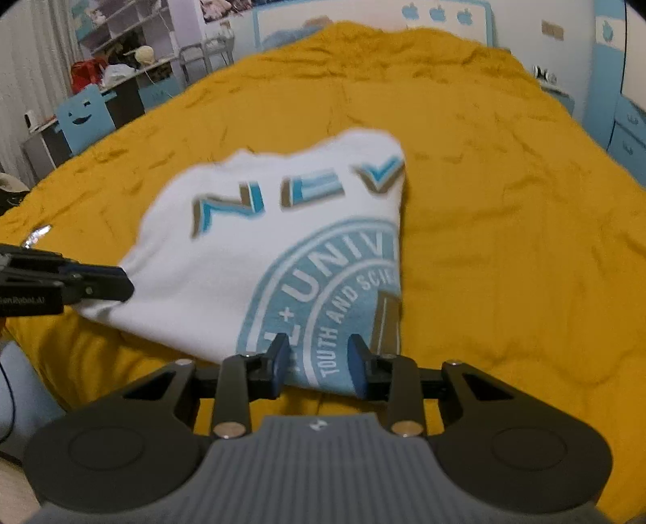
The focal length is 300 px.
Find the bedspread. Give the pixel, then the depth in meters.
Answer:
(504,242), 0.207 meters

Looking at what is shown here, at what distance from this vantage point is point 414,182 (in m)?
0.304

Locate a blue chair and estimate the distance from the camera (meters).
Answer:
(84, 117), 1.361 meters

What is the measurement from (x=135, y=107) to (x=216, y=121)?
6.607 feet

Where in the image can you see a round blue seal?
(323, 290)

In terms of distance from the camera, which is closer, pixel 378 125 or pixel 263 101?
pixel 378 125

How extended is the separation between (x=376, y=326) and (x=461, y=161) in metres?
0.296

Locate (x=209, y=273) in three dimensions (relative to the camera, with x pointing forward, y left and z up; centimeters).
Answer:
(19.9, 7.5, -0.1)

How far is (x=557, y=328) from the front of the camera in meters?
0.146

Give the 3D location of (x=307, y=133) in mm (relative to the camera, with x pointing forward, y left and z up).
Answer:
(490, 20, 245)

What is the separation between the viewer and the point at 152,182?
0.437 metres

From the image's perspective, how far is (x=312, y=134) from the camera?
483 mm

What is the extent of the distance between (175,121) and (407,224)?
814mm

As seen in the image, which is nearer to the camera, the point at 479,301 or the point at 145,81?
the point at 479,301

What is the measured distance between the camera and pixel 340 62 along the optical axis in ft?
3.661

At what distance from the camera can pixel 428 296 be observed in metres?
0.183

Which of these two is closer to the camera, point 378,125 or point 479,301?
point 479,301

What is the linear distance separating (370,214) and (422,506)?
0.619 ft

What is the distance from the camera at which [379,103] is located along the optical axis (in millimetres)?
565

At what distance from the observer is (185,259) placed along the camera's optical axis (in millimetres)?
214
